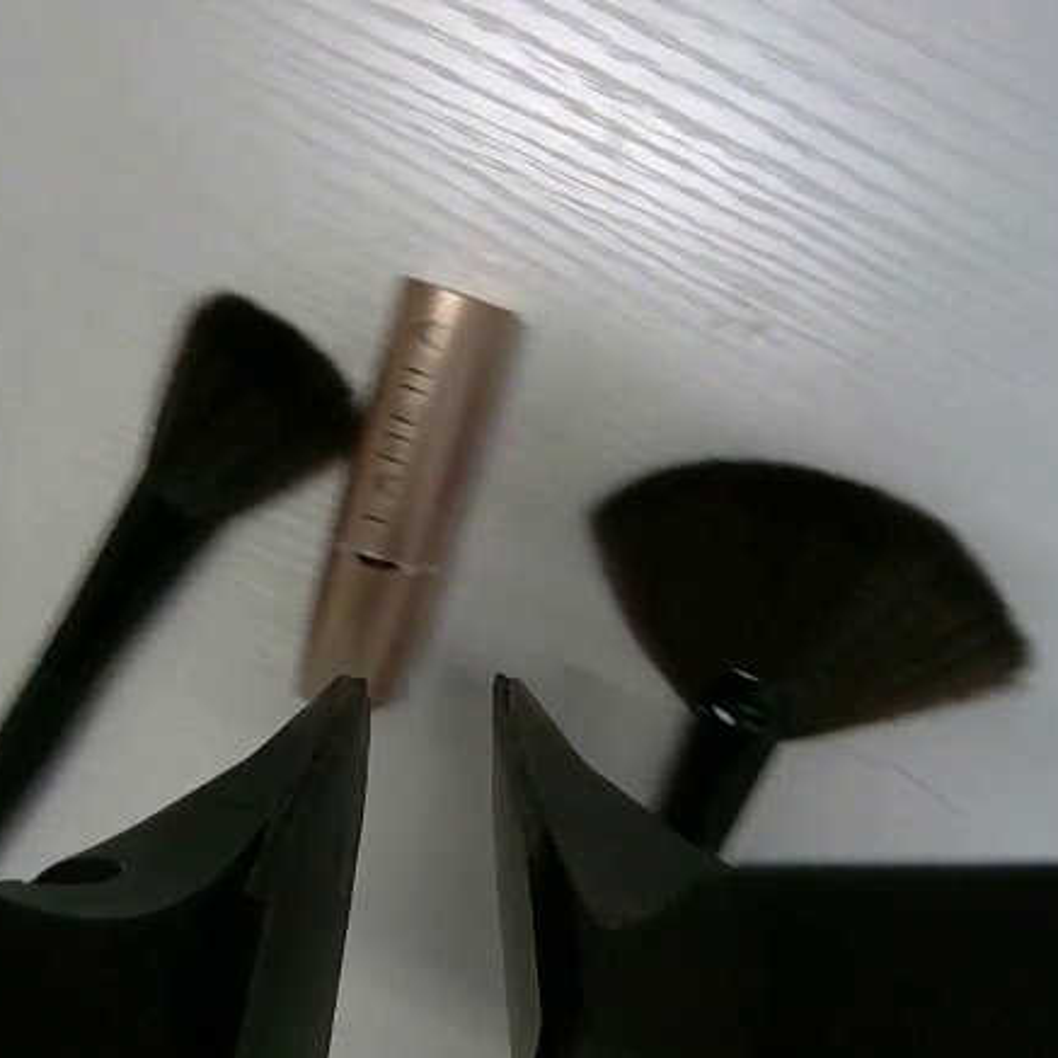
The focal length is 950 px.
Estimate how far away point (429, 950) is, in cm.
21.0
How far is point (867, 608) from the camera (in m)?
0.168
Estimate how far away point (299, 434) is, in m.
0.174
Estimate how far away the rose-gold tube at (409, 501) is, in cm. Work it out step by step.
Physical size ≈ 2.1 cm
Opposite edges: (349, 485), (462, 515)
Apparent size = √((462 − 349)² + (515 − 485)²) = 117 px
Distance = focal length × physical size ÷ apparent size = 950 × 2.1 ÷ 117 = 17.1 cm
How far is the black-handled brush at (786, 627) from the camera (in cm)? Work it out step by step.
Physical size ≈ 5.6 cm
Opposite edges: (693, 465), (843, 727)
Apparent size = √((843 − 693)² + (727 − 465)²) = 302 px
Distance = focal length × physical size ÷ apparent size = 950 × 5.6 ÷ 302 = 17.6 cm
